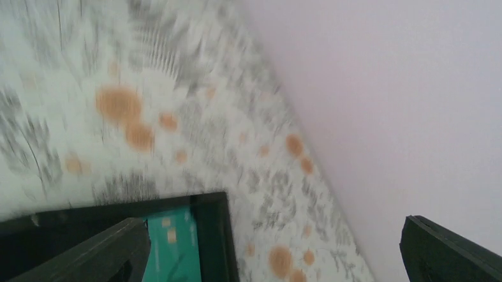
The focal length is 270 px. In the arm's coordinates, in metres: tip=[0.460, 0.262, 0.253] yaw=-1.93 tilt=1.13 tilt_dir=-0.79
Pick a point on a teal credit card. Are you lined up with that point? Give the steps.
Teal credit card: pixel (173, 269)
Spot straight below the gripper: (117, 266)
Error right in the picture ≈ 0.045 m
Error up in the picture ≈ 0.000 m
Picture right, in the arm's axes = (cos(yaw), sin(yaw)) = (cos(-1.93), sin(-1.93)) = (-0.352, -0.936)
Picture up, in the arm's axes = (-sin(yaw), cos(yaw)) = (0.936, -0.352)
Move = error right × picture right + error up × picture up = 0.045 × (-0.352, -0.936) + 0.000 × (0.936, -0.352) = (-0.016, -0.042) m
Goal = tip + move = (0.460, 0.262) + (-0.016, -0.042) = (0.444, 0.220) m
Distance to move = √((-0.016)² + (-0.042)²) = 0.045 m
Lined up (within 0.02 m)? 0.045 ≥ 0.02, so no
